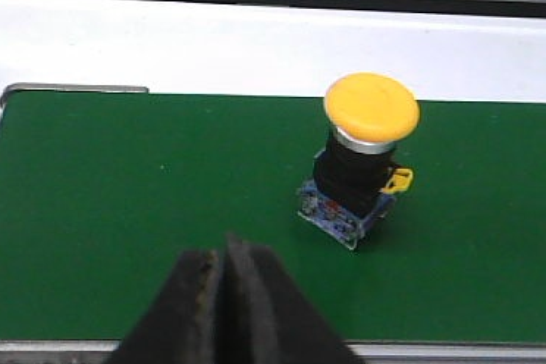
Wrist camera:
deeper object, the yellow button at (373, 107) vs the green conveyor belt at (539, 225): green conveyor belt
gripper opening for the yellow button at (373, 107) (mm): 37
